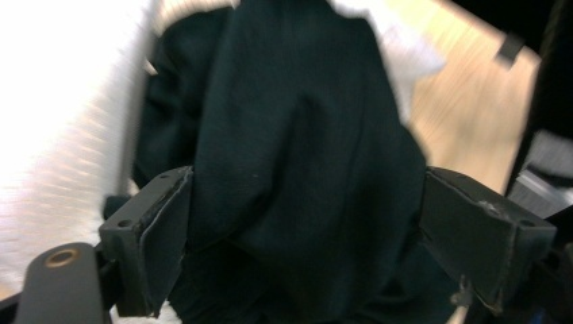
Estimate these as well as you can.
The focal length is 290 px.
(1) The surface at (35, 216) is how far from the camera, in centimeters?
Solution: It's about 17.2 cm away.
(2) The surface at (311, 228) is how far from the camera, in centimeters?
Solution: It's about 16.5 cm away.
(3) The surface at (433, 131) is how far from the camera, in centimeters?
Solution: It's about 26.1 cm away.
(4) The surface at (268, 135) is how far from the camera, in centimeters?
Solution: It's about 16.3 cm away.
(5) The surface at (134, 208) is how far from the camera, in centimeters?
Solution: It's about 7.1 cm away.
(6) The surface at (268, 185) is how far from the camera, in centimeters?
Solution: It's about 15.7 cm away.
